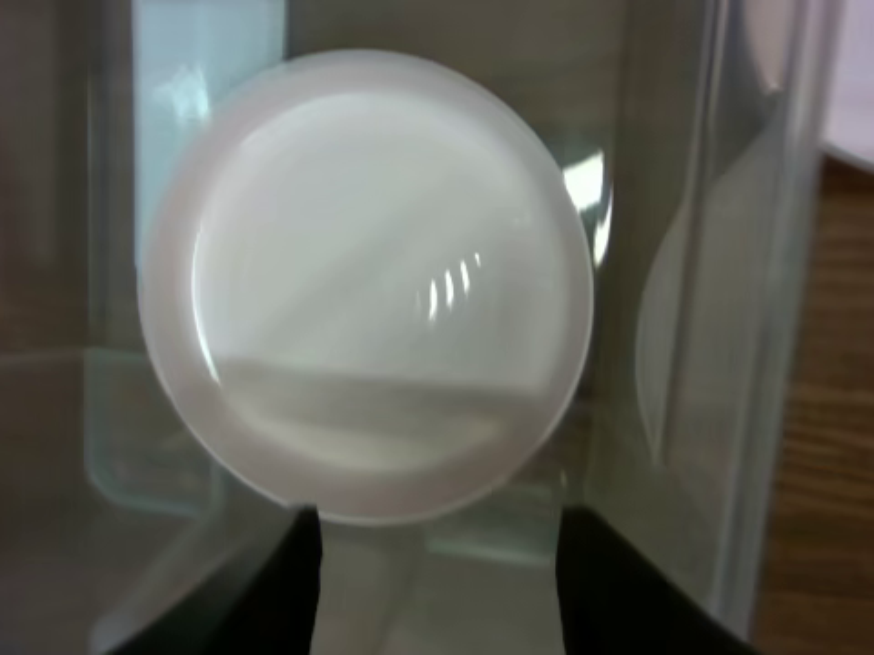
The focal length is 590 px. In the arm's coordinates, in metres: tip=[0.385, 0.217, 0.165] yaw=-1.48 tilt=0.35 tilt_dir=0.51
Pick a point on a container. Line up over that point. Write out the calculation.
Container: at (46, 506)
Where the gripper would land: (484, 368)
Error right in the image ≈ -0.231 m
Error up in the image ≈ -0.086 m
Image right, in the arm's axes = (cos(yaw), sin(yaw)) = (cos(-1.48), sin(-1.48)) = (0.091, -0.996)
Image up, in the arm's axes = (-sin(yaw), cos(yaw)) = (0.996, 0.091)
Move = error right × image right + error up × image up = -0.231 × (0.091, -0.996) + (-0.086) × (0.996, 0.091) = (-0.107, 0.222) m
Goal = tip + move = (0.385, 0.217) + (-0.107, 0.222) = (0.278, 0.439) m
Distance to move = √((-0.107)² + 0.222²) = 0.246 m
Lined up before the move (within 0.02 m)? 0.246 ≥ 0.02, so no
